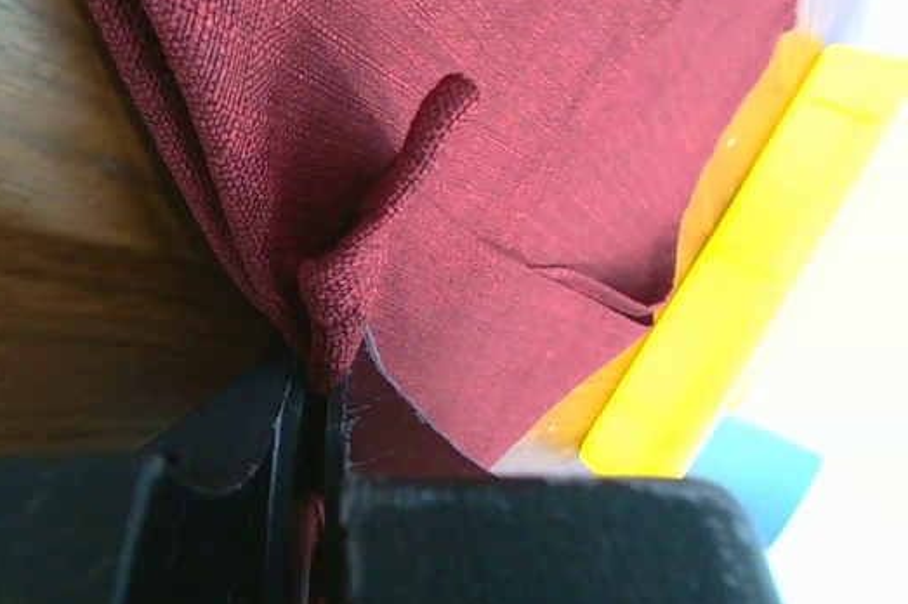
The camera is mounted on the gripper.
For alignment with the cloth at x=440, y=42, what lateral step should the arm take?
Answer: About 2.3 centimetres right.
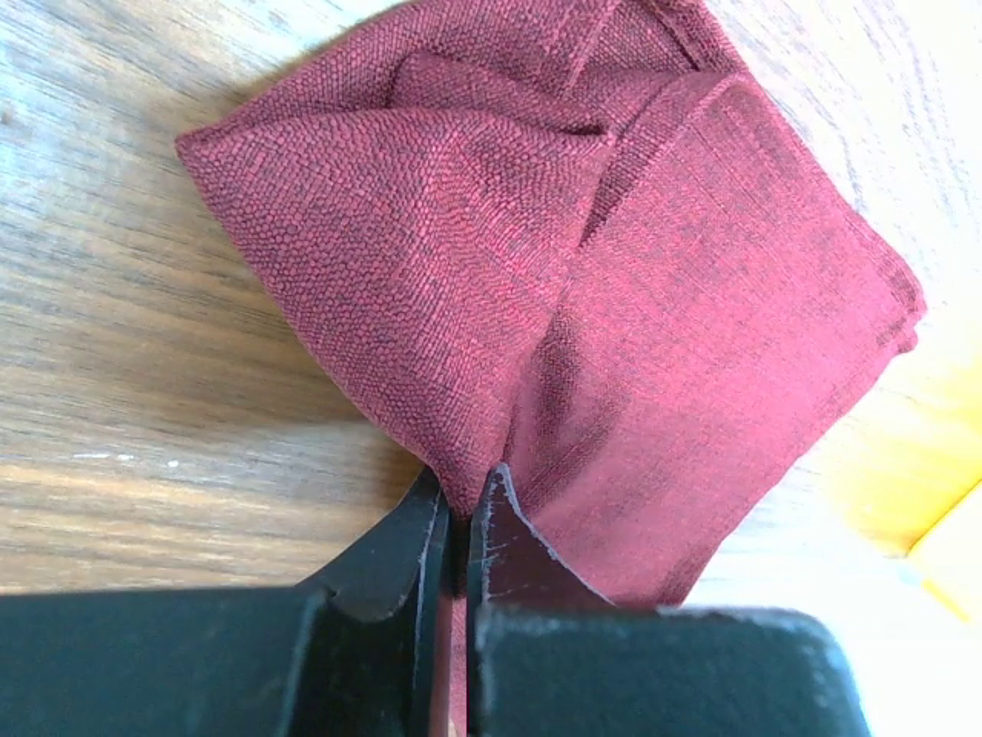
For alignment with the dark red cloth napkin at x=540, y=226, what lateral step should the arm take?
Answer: About 1.7 centimetres right.
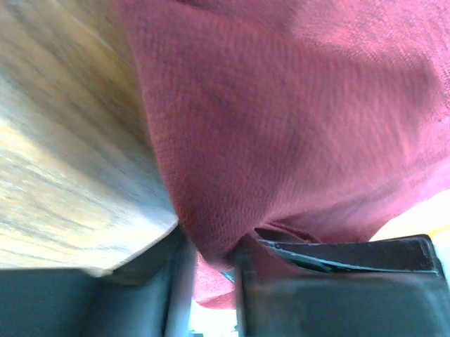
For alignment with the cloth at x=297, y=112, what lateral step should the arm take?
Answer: About 3.3 centimetres right.
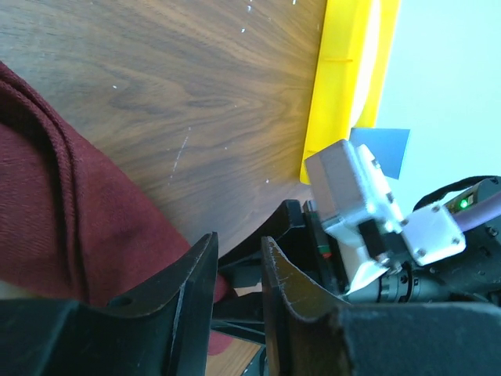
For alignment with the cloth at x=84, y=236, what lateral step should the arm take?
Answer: About 7.1 centimetres left.
